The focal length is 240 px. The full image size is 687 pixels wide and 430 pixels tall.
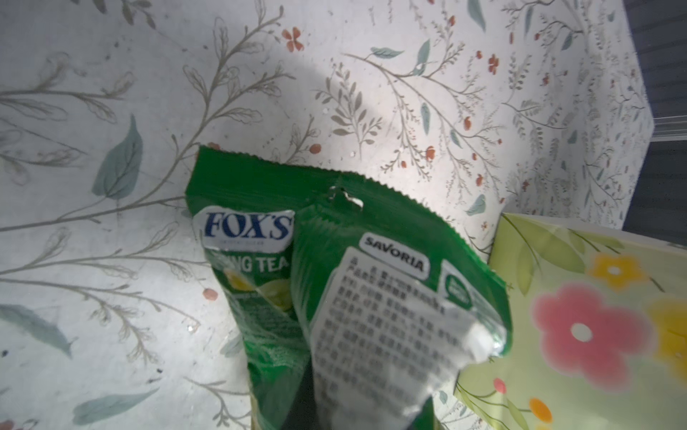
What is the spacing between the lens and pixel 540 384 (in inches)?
7.97

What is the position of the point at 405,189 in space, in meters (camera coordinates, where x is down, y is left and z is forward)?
(-0.019, -0.050, 0.194)

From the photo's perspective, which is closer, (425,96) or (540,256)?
(425,96)

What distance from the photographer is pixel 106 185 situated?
105 millimetres

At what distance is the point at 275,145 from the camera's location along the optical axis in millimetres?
138

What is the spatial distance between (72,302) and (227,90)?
0.113 m

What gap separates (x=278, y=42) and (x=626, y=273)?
28.1 centimetres

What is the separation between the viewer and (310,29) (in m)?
0.138

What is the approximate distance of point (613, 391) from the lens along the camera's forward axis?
16.6cm

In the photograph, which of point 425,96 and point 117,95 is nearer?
point 117,95

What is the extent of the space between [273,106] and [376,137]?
7.4 centimetres

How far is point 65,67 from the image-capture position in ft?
0.308

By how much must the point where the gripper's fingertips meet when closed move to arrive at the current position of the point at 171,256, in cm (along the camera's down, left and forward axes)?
(-3.1, 8.6, 2.7)

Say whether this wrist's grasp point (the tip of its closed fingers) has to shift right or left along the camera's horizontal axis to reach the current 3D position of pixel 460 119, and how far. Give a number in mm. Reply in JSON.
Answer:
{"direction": "right", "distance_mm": 105}

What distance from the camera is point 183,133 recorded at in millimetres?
116

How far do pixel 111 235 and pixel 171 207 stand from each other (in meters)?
0.026

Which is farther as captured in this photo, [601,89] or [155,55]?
[601,89]

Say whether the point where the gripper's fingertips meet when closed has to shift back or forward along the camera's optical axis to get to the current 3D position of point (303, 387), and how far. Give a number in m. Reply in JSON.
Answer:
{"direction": "back", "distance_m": 0.026}

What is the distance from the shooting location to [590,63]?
0.329m

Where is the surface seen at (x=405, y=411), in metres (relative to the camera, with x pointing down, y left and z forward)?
(0.043, -0.014, 0.056)

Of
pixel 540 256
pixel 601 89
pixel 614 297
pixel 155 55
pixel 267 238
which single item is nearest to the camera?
pixel 267 238

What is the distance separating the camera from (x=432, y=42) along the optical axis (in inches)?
7.26

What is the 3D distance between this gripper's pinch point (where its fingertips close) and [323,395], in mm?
38

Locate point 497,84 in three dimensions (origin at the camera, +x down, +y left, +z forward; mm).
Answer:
(-119, -149, 233)

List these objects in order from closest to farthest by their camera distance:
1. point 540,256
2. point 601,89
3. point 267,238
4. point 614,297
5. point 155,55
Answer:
1. point 267,238
2. point 155,55
3. point 614,297
4. point 540,256
5. point 601,89

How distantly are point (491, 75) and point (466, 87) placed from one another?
1.51 inches

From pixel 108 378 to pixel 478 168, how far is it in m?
0.300
